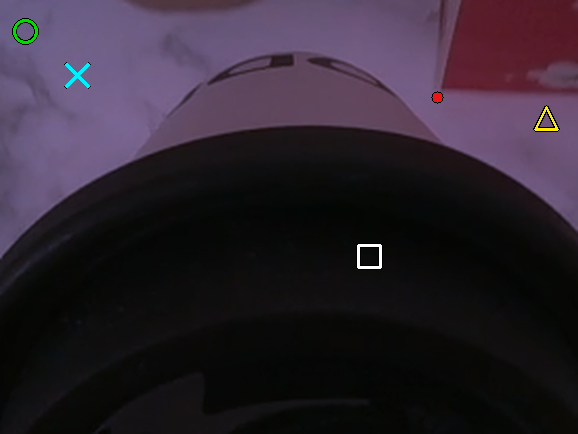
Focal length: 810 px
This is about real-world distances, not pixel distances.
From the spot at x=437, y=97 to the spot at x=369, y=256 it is 14 in.
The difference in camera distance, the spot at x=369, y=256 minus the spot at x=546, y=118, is -13 in.
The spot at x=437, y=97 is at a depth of 16 in.
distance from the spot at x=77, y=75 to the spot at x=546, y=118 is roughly 10 in
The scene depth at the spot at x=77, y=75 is 18 in.
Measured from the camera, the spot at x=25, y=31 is 18 in away.
